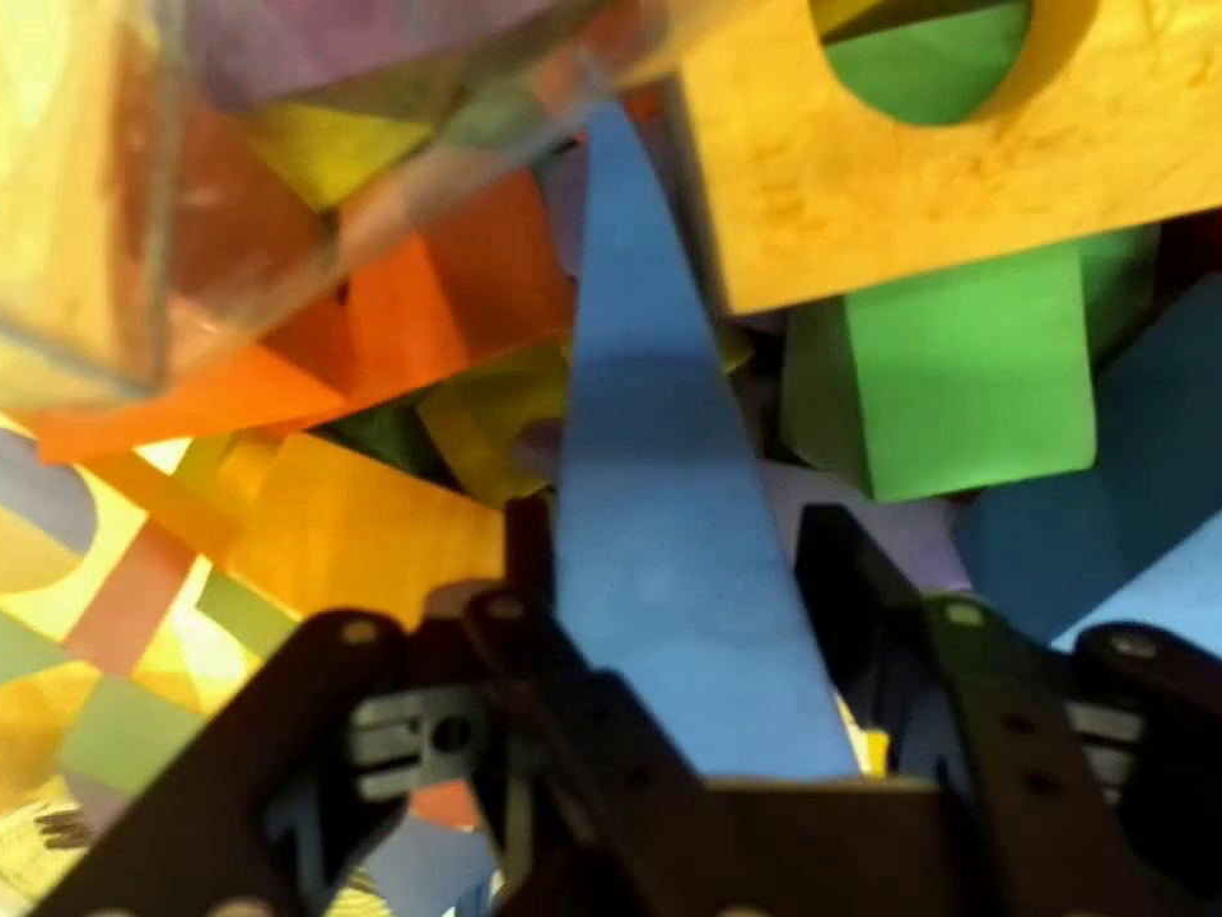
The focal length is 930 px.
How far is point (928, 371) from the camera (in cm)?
15.6
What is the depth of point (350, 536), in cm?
21.2
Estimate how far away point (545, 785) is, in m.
0.09
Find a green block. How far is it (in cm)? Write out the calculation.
Location: (938, 396)
Opposite edges: (919, 275), (958, 489)
Size in pixels = sqrt((958 - 919)^2 + (489 - 275)^2) = 218 px
True size ≈ 3.7 cm
Distance = focal length * true size / size in pixels = 930 * 3.7 / 218 = 15.8 cm
